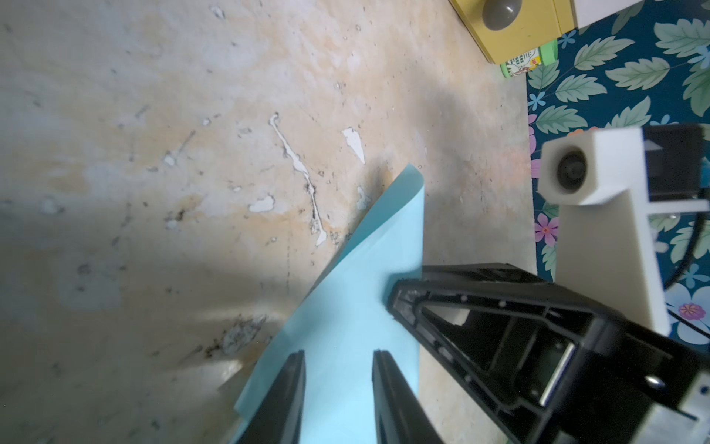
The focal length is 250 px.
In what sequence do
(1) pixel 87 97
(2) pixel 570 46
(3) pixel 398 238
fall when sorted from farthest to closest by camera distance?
(2) pixel 570 46 → (3) pixel 398 238 → (1) pixel 87 97

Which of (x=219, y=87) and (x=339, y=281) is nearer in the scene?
(x=219, y=87)

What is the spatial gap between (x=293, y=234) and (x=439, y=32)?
222 mm

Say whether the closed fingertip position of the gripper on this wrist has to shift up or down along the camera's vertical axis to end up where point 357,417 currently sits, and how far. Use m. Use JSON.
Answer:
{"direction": "down", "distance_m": 0.034}

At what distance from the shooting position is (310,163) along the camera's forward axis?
11.7 centimetres

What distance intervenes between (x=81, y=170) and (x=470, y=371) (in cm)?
15.3

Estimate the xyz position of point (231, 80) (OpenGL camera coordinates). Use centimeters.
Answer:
(-4.3, 5.1, -9.4)

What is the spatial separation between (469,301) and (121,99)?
145mm

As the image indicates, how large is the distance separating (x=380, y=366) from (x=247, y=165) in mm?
85

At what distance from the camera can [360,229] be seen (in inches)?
4.94

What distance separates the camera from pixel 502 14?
0.21 meters

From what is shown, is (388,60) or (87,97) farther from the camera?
(388,60)

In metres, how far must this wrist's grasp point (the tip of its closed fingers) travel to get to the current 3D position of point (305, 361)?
0.02

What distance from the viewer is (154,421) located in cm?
7.4

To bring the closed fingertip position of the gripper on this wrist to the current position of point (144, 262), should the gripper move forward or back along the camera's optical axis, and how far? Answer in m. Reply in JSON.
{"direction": "back", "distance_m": 0.021}

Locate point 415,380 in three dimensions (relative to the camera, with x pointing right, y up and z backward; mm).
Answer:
(39, -81, -135)

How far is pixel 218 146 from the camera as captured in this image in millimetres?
90

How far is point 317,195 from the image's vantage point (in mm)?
118

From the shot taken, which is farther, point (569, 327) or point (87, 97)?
point (569, 327)

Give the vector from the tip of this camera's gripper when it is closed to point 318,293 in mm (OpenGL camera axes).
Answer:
(-11, 21, -15)

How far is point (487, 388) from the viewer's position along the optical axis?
0.330ft

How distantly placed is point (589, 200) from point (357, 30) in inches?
5.54

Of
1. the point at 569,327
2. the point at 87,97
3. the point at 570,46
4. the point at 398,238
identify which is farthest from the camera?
the point at 570,46

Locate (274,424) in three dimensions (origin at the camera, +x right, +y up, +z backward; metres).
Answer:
(-0.017, -0.048, -0.062)

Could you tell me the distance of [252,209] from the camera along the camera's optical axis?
0.10 m

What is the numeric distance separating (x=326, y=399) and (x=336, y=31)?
168mm

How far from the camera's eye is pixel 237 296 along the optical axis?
92 mm
